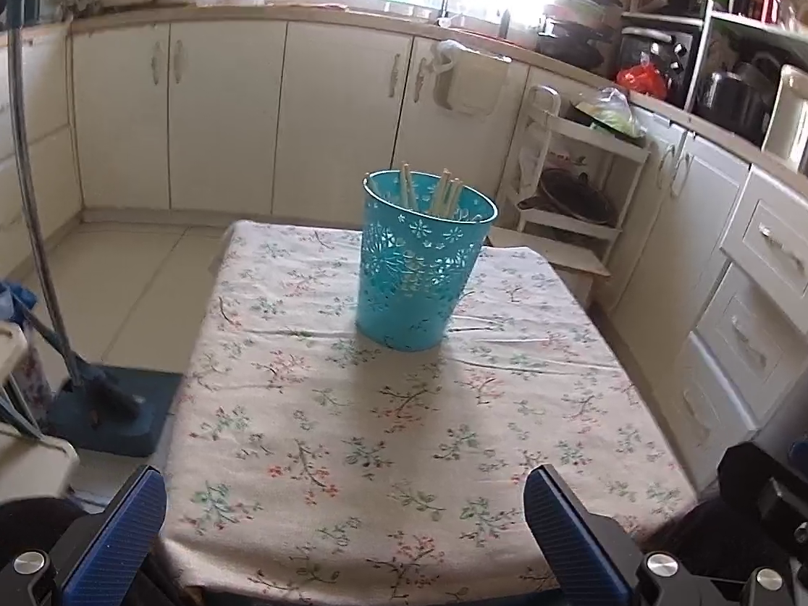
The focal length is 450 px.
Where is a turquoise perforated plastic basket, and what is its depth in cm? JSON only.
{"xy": [422, 265], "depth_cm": 39.9}
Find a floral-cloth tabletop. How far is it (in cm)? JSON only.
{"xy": [389, 453], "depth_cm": 36.5}
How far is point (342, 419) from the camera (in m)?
0.389
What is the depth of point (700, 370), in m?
0.828
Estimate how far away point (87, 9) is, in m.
1.198
